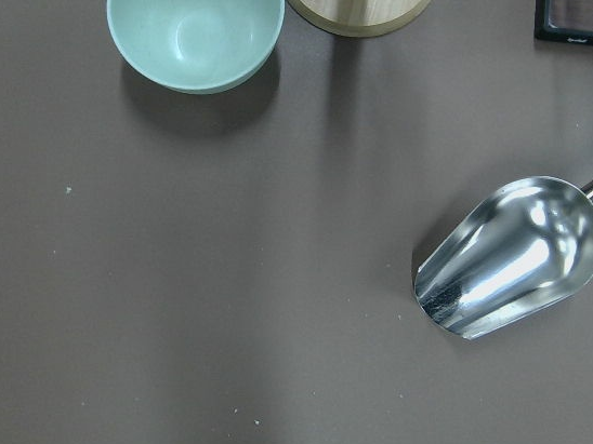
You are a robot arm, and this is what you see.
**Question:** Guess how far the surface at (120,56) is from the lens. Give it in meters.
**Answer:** Approx. 0.435m.

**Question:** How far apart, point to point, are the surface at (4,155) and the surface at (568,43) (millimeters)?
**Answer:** Approx. 497mm.

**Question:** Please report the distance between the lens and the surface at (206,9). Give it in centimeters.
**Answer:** Approx. 42.7cm.

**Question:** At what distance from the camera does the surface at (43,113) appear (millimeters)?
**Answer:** Approx. 431mm.

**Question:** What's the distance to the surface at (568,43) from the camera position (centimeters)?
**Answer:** Approx. 43.2cm.

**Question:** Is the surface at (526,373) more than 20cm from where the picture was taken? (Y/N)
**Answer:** Y.

